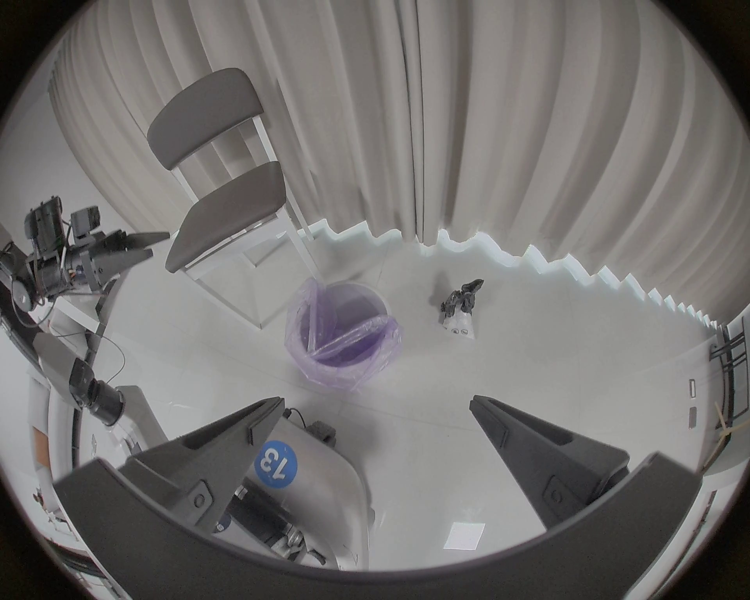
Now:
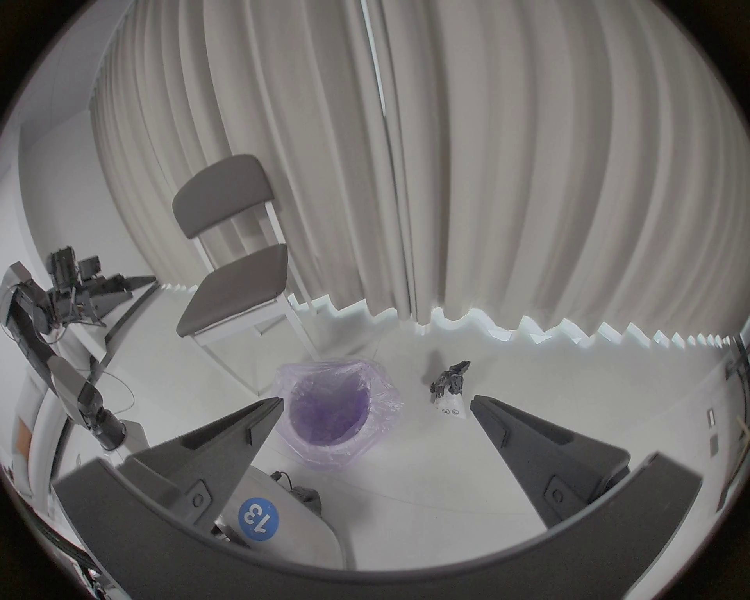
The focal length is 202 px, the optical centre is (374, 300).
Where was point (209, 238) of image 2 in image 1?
[190, 168]
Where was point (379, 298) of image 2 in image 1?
[383, 218]
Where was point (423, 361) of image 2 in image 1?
[429, 282]
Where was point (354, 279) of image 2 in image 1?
[355, 199]
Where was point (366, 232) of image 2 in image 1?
[371, 144]
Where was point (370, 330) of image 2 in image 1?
[373, 252]
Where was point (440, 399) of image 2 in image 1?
[449, 318]
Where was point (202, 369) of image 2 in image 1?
[199, 311]
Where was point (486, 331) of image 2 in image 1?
[492, 255]
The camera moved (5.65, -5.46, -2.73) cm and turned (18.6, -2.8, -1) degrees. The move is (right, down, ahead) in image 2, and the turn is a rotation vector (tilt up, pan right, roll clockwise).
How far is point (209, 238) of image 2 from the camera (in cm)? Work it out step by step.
In image 1: (190, 168)
Lens distortion: too large to triangulate
Depth by eye ≈ 96.8 cm
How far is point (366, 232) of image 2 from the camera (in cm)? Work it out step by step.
In image 1: (371, 144)
Lens distortion: too large to triangulate
Depth by eye ≈ 71.3 cm
